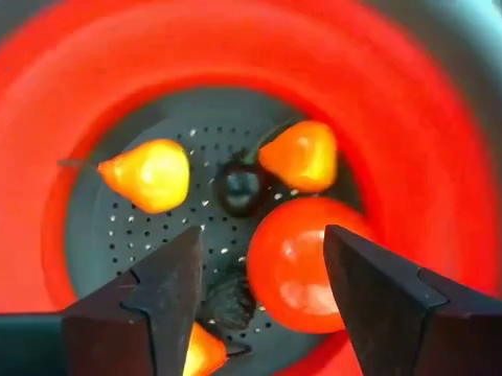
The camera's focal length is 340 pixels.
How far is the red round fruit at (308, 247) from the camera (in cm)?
13.7
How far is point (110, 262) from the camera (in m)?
0.160
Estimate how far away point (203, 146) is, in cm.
16.3
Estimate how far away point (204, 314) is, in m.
0.152
